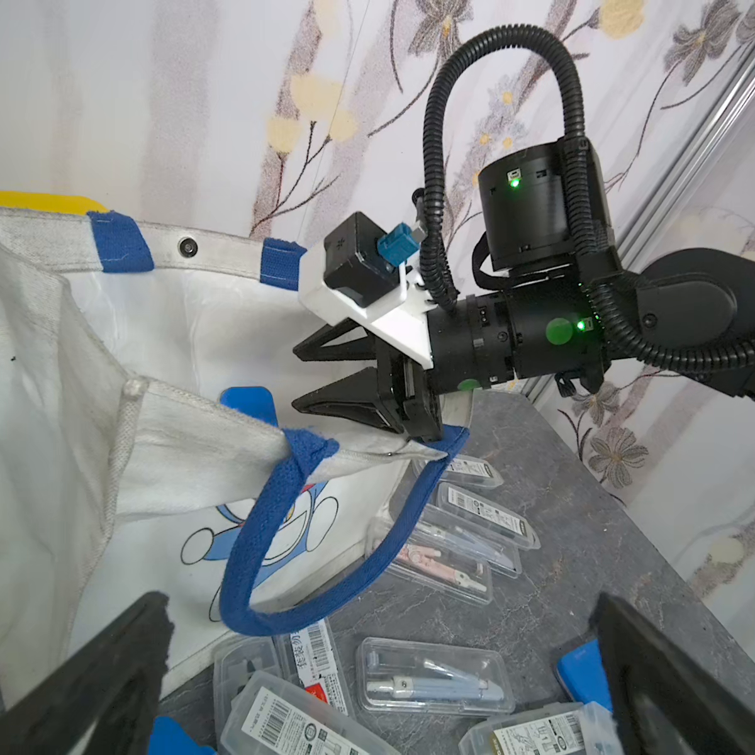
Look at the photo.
**Question:** Looking at this frame, how far are the fingertips from the blue handle at x=311, y=447? Use m. No need to be exact.
**Answer:** about 0.09 metres

**Question:** Sideways, where's the canvas bag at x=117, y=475 compared to the fingertips? Use m. No need to be exact.
**Answer:** 0.09 metres to the left

**Question:** The canvas bag is how far from the camera? Use m. No need to be exact.
**Answer:** about 0.15 metres

